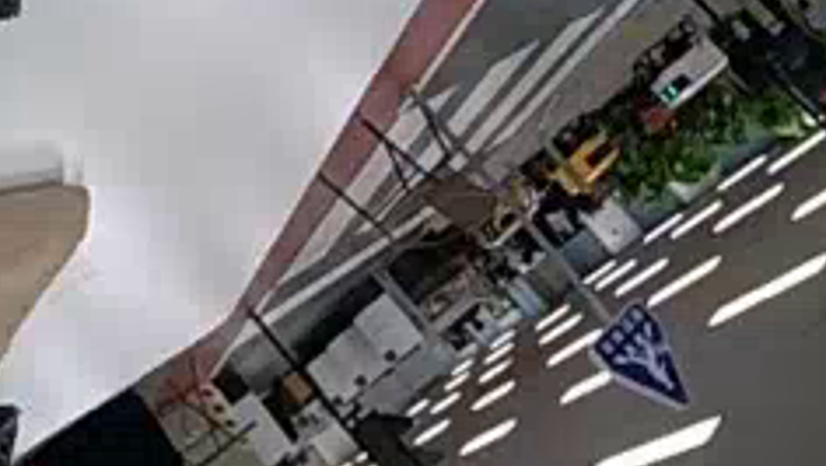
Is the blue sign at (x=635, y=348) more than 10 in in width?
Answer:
yes
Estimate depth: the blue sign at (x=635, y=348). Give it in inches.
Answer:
It's 138.4 in away.
